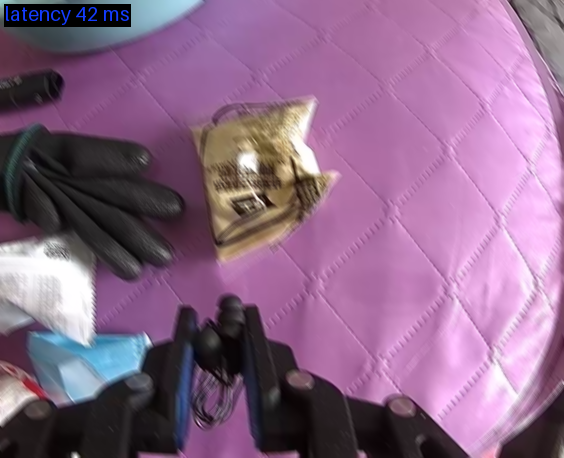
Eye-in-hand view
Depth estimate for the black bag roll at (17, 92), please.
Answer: ~6.6 inches
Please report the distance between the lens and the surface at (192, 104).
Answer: ~7.7 inches
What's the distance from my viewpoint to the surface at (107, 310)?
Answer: ~6.6 inches
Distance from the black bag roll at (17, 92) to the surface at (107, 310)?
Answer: ~6.7 inches
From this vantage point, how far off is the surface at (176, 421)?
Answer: ~2.6 inches
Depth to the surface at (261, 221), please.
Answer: ~6.4 inches
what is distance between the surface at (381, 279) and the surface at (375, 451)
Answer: ~4.6 inches
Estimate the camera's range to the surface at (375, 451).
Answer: ~2.7 inches
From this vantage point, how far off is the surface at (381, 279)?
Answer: ~7.0 inches
